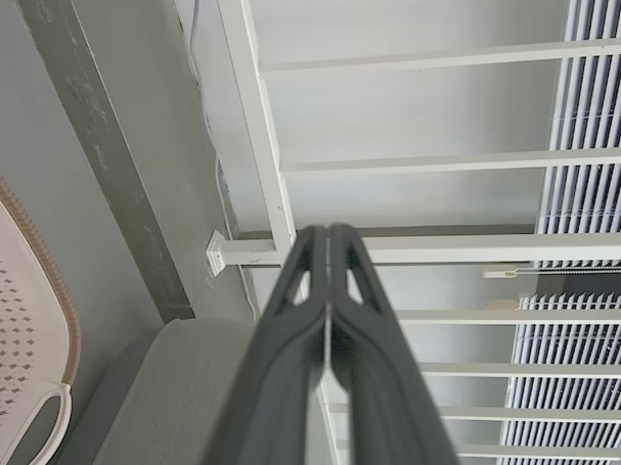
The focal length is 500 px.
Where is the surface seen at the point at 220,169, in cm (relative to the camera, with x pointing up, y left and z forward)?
(14.8, 20.9, 115.1)

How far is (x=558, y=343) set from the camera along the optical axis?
118.7 centimetres

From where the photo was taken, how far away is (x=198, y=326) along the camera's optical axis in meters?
0.773

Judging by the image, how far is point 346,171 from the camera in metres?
0.887

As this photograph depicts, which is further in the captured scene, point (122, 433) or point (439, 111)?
point (439, 111)

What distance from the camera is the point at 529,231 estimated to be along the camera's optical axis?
1171mm

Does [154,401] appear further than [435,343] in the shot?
No

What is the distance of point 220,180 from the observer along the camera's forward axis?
3.749ft

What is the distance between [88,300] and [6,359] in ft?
0.819

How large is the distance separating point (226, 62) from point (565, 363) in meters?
1.061

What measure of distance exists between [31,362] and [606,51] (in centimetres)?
84.8

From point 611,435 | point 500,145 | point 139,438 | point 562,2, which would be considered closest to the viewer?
point 139,438

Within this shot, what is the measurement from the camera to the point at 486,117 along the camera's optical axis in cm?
105.5

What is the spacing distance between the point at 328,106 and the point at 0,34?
2.121 ft

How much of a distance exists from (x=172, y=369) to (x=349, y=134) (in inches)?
25.77

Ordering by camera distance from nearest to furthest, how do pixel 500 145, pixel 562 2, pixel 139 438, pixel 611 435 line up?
pixel 139 438 → pixel 562 2 → pixel 500 145 → pixel 611 435

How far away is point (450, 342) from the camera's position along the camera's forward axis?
1300 mm

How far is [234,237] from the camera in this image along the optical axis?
3.967 ft

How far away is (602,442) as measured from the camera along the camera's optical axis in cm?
136.3

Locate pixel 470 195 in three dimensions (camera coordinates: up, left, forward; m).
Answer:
(0.085, -0.366, 1.144)

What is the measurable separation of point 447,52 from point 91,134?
21.59 inches

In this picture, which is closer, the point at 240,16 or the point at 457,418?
the point at 240,16

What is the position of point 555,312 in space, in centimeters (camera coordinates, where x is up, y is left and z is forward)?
(-17.9, -54.8, 112.2)
